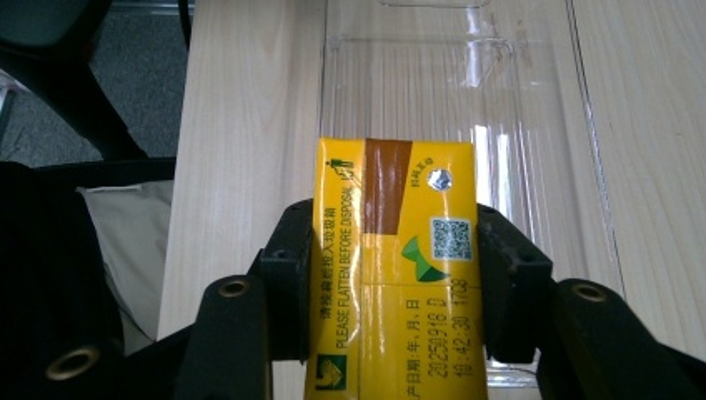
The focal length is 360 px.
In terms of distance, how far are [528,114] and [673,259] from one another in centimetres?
14.5

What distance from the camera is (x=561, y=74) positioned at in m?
0.299

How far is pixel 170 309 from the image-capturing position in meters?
0.244

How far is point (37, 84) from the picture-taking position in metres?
0.361

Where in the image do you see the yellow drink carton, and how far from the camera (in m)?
(393, 275), 0.074 m

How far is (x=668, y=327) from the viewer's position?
0.792 ft

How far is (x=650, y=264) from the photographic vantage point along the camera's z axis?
254mm

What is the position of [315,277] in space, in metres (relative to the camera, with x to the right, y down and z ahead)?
(-0.008, 0.016, 0.076)

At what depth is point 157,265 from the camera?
336mm

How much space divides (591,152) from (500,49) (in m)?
0.113

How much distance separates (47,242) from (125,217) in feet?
0.207

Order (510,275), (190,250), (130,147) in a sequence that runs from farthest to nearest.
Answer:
1. (130,147)
2. (190,250)
3. (510,275)

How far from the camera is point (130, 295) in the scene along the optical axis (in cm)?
33.5

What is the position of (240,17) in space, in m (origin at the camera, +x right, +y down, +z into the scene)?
(-0.097, -0.161, 0.314)

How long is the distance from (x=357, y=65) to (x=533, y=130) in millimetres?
151

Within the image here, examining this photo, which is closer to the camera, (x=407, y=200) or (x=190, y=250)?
(x=407, y=200)

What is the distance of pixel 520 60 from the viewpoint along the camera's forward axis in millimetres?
303

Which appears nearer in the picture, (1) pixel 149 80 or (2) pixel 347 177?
(2) pixel 347 177
